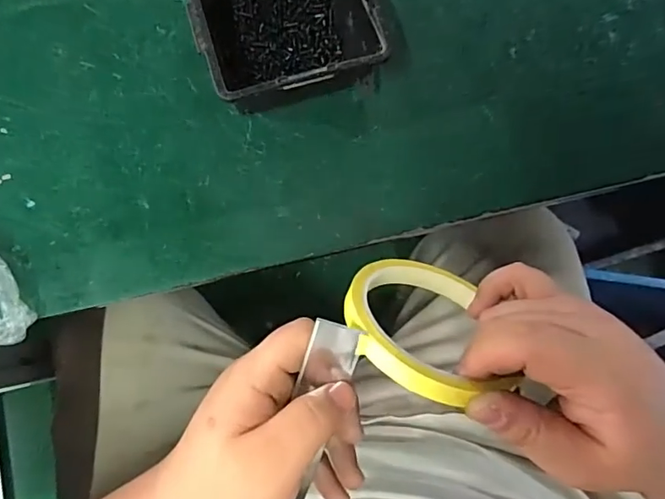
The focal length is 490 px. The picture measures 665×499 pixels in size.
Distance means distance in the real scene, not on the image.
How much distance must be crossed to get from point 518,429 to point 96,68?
0.37 meters

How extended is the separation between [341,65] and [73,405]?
40.2cm

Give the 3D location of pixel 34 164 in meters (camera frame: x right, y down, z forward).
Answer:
(-0.227, -0.065, 0.342)

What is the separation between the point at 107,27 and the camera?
360mm

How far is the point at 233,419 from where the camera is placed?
22.9cm

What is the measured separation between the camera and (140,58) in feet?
1.19

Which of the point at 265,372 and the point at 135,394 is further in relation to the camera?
the point at 135,394

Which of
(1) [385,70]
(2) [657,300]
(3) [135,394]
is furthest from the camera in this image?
(2) [657,300]

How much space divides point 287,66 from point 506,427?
0.28m

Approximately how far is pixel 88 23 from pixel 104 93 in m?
0.06

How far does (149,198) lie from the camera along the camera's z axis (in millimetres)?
348

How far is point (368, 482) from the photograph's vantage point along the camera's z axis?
0.36m

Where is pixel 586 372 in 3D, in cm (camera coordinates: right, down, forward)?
(10.2, 5.0, 22.1)

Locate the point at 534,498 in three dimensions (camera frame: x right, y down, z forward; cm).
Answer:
(14.1, 17.9, 38.6)

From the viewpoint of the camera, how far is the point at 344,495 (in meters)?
0.28

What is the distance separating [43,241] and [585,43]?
0.44 meters

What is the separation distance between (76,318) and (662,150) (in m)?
0.54

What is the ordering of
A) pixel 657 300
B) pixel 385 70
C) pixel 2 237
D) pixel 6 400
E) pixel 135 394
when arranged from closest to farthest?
pixel 2 237 < pixel 385 70 < pixel 135 394 < pixel 6 400 < pixel 657 300

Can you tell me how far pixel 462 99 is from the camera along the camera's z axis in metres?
0.39

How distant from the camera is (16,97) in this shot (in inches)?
13.64

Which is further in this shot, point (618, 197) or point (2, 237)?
point (618, 197)

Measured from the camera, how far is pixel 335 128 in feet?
1.21

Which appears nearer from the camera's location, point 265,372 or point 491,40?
point 265,372
